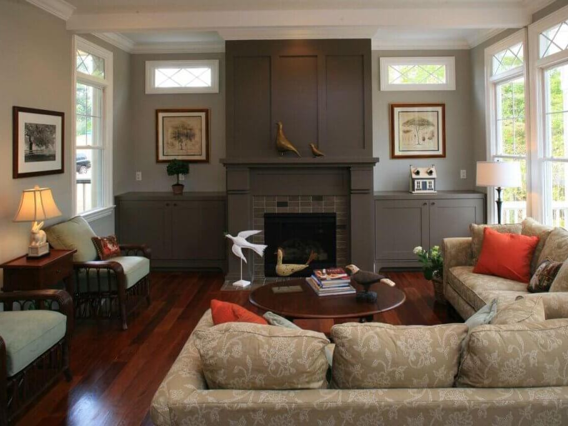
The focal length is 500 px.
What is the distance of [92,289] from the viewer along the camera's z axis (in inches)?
172

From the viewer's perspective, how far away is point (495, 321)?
2013 millimetres

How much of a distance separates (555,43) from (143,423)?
4504mm

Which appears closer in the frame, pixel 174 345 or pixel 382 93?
pixel 174 345

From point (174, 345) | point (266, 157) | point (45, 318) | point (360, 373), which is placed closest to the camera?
point (360, 373)

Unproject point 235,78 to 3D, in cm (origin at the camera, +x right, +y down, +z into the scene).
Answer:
(-55, -152, 572)

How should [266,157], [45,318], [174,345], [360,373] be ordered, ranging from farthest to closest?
[266,157] → [174,345] → [45,318] → [360,373]

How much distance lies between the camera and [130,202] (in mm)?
6225

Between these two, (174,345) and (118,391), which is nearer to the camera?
(118,391)

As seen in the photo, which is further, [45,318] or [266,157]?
[266,157]

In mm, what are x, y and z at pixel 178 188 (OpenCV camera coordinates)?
(-1332, -304, 6409)

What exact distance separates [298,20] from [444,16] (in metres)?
1.40

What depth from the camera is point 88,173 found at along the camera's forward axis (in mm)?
5686

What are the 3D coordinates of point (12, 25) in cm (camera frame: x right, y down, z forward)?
(-217, -150, 409)

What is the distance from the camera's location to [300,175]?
5.74 meters

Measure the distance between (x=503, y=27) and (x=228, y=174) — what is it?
320cm

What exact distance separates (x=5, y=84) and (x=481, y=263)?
406 centimetres

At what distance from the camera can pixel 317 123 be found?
573 cm

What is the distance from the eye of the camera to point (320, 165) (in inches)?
222

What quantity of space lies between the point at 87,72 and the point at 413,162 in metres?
4.06

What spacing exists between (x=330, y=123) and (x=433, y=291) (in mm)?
2171

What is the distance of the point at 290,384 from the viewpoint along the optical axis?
5.69 feet

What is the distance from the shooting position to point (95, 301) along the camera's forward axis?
15.1 feet
